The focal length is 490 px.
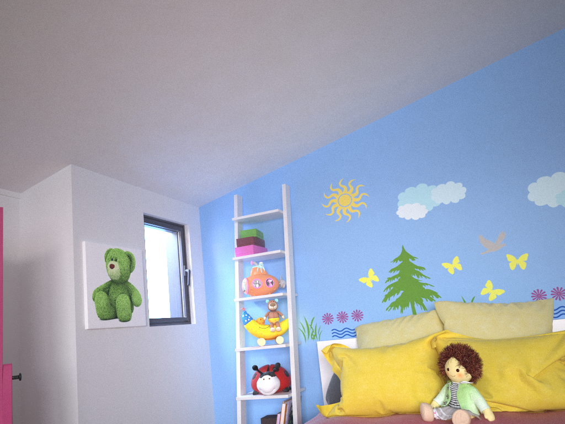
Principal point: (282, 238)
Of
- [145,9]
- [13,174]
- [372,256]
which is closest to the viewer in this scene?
[145,9]

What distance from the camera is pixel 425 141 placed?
9.92 feet

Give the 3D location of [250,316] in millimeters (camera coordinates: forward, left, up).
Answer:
(3034, 197, -482)

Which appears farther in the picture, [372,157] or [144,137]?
[372,157]

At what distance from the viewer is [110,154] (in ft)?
8.28

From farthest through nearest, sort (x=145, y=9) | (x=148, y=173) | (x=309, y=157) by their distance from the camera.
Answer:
(x=309, y=157)
(x=148, y=173)
(x=145, y=9)

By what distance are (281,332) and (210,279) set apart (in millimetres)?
750

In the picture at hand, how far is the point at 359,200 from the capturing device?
3.14 m

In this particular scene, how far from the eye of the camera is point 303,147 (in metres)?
3.19

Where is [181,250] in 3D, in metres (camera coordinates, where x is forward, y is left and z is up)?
(3.37, 0.70, -0.08)

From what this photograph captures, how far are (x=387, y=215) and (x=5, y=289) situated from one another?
217 centimetres

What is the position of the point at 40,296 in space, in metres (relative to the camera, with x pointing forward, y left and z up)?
(2.46, 1.22, -0.29)

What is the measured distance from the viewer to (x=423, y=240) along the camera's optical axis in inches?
116

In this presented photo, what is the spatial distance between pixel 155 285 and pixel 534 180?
7.65ft

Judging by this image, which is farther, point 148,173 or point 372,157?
point 372,157

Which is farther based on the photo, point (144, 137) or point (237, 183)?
point (237, 183)

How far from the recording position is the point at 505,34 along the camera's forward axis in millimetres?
2656

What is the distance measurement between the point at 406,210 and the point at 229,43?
154 cm

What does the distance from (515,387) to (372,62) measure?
1.66 meters

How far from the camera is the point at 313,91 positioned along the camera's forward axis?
258 cm

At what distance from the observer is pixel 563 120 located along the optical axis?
108 inches

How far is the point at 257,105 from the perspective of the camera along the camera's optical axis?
254 centimetres

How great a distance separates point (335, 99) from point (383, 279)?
3.67 feet
